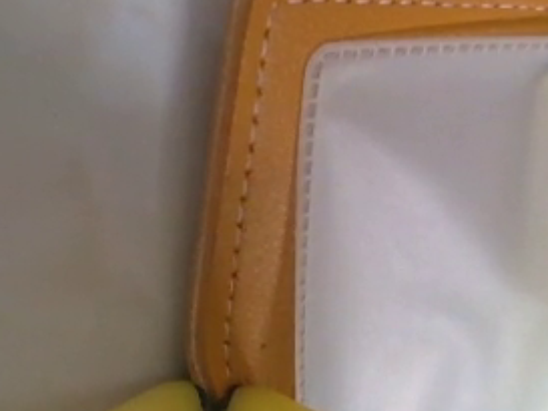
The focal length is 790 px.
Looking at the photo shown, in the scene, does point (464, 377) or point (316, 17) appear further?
point (464, 377)

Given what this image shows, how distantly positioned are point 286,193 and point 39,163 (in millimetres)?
26

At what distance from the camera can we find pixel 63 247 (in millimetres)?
82

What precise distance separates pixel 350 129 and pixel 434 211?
0.016 m

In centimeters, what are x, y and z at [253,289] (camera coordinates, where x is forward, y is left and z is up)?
(8.8, 0.2, -0.9)

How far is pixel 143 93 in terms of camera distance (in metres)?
0.079

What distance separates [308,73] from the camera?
0.271 feet

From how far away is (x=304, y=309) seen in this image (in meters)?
0.092

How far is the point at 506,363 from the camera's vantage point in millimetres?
107

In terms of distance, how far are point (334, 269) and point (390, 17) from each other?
2.9 centimetres

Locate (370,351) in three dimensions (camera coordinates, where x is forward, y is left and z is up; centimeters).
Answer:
(9.8, -1.1, -1.7)

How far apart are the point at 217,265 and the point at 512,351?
1.73 inches

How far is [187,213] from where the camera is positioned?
3.41 inches

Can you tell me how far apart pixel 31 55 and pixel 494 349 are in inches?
2.71

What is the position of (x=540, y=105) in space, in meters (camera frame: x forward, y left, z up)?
(0.097, -0.032, 0.012)

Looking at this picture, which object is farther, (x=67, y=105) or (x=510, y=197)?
(x=510, y=197)

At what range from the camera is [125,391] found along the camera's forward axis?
0.300 ft

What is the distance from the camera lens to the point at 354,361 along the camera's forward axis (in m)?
0.097

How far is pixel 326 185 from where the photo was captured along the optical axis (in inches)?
3.46

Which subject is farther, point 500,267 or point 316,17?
point 500,267

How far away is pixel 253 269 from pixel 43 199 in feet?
0.079
